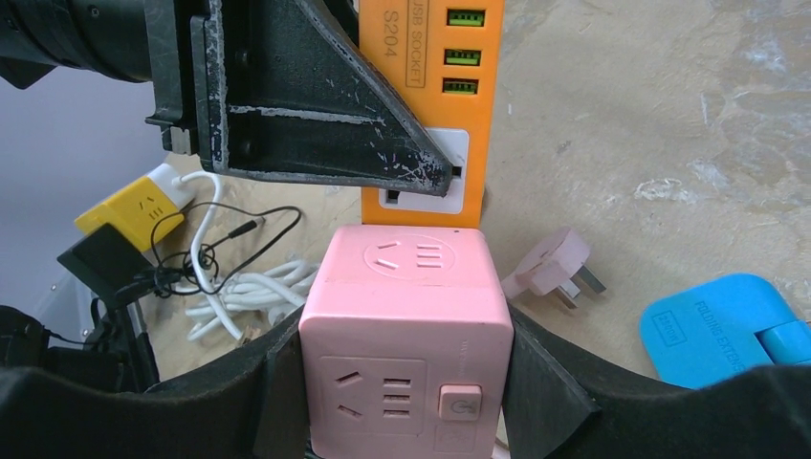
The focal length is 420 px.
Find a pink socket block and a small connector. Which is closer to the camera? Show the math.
Pink socket block: at (406, 325), depth: about 10.8 cm
Small connector: at (553, 263), depth: about 19.7 cm
Comparison: 10.8 < 19.7
Answer: pink socket block
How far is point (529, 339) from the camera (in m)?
0.099
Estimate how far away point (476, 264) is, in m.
0.132
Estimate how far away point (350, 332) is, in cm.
10.9
